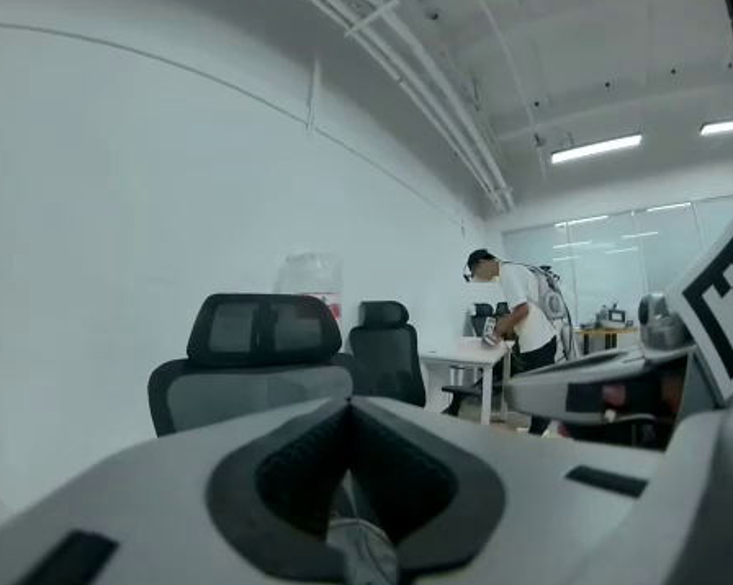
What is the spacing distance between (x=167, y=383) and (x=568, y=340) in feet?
6.54

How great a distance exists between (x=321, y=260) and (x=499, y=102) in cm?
321.8

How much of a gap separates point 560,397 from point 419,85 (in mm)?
1968

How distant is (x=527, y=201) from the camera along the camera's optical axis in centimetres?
334.9

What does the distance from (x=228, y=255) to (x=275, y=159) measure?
50.5 cm

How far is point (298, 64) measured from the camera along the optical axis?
1.08 m

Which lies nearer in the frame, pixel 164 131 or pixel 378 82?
pixel 164 131

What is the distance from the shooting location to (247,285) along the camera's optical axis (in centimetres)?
85.7

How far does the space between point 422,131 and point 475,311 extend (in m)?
2.08

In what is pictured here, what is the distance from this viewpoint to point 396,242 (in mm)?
1660

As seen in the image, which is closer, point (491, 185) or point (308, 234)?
point (308, 234)

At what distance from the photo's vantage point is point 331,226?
120.7 centimetres

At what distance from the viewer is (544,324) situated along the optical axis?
4.739 ft

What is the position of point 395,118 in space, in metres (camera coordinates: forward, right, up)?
(1.867, 0.273, 1.509)

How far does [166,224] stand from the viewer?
0.63 m

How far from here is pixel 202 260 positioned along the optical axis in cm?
72.7

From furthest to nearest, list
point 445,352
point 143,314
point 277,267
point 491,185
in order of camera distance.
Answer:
point 491,185 > point 445,352 > point 277,267 > point 143,314

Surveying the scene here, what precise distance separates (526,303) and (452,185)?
5.943ft

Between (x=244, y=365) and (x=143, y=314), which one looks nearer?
(x=244, y=365)

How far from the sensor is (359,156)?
4.677ft

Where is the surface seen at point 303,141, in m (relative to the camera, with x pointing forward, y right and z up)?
(1.095, -0.308, 0.767)

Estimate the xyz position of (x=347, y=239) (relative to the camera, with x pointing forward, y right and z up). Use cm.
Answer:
(128.9, -9.8, 28.4)

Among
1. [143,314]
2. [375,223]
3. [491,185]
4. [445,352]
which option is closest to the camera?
[143,314]
